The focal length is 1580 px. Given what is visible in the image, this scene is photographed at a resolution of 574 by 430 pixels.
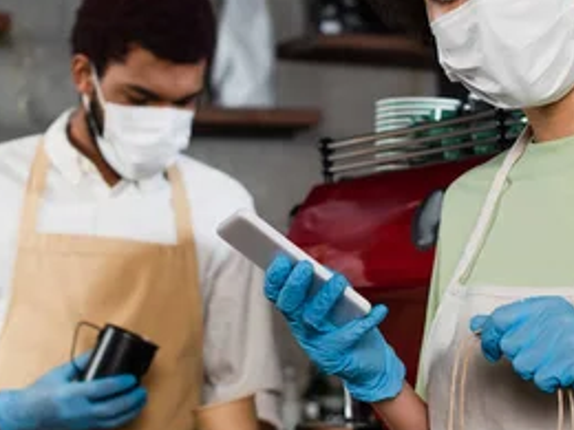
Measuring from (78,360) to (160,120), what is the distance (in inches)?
17.9

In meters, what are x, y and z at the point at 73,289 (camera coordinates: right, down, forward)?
(-0.36, 0.13, 2.70)

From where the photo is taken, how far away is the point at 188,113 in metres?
2.75

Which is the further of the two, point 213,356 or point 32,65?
point 32,65

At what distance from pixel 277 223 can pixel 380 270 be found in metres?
3.18

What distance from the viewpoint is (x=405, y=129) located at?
207 cm

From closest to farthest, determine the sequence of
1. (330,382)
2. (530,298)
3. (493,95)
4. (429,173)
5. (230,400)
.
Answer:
(530,298) → (493,95) → (429,173) → (230,400) → (330,382)

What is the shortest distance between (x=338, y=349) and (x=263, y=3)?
3.53 meters

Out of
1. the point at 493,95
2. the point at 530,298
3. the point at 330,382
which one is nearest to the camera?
the point at 530,298

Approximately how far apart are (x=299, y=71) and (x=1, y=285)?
8.93 ft

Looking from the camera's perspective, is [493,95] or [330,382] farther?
[330,382]

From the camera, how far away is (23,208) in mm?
2703

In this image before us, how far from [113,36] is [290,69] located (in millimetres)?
2590

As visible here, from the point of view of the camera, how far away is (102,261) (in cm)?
272

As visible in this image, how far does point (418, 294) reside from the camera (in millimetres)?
2035

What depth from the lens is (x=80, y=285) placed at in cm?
270

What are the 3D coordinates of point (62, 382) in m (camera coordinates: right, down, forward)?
(-0.35, 0.26, 2.49)

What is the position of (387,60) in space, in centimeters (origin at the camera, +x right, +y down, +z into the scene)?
(34, -52, 530)

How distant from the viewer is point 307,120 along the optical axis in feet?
16.4

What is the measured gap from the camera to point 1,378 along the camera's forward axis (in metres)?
2.63

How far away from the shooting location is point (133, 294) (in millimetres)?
2733

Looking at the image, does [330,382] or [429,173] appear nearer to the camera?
[429,173]

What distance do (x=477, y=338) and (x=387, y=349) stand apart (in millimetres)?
117
